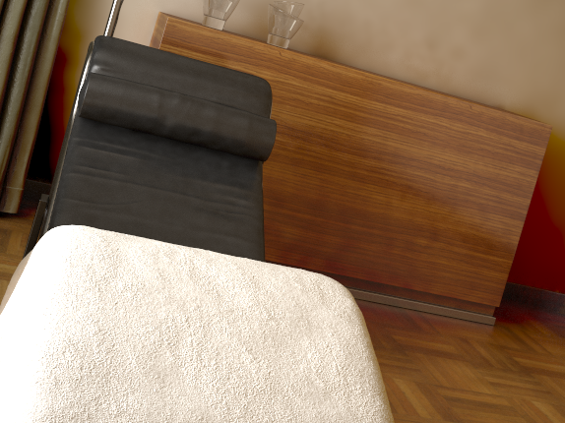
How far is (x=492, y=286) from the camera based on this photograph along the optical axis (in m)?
3.74

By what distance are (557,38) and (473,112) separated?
815 millimetres

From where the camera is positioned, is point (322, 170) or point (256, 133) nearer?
point (256, 133)

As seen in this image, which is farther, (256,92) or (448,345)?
(448,345)

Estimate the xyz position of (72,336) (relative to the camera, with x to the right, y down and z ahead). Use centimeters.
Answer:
(-32, 18, 140)

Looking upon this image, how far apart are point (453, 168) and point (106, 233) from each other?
215cm

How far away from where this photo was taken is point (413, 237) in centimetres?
360

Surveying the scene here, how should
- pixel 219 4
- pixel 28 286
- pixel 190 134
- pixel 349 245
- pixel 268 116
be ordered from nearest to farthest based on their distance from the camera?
pixel 28 286
pixel 190 134
pixel 268 116
pixel 219 4
pixel 349 245

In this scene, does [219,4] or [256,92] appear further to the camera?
[219,4]

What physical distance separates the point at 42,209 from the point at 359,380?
1247 mm

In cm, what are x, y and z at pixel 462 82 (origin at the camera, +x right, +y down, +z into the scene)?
(83, -59, 394)

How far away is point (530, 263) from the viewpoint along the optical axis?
427 centimetres

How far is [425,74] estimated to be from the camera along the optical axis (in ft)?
12.8

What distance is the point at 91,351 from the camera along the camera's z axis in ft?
4.54

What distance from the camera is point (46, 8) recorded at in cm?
320

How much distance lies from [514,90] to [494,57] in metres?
0.19

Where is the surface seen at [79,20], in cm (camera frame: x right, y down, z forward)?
(-82, -77, 351)

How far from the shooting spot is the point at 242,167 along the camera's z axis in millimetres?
2619

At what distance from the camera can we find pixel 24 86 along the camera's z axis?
3232 mm

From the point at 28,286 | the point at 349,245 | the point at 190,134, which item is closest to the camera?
the point at 28,286

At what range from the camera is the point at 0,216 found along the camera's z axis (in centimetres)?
339

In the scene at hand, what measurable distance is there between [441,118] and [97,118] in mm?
1550

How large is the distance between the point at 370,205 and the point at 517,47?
1135 mm
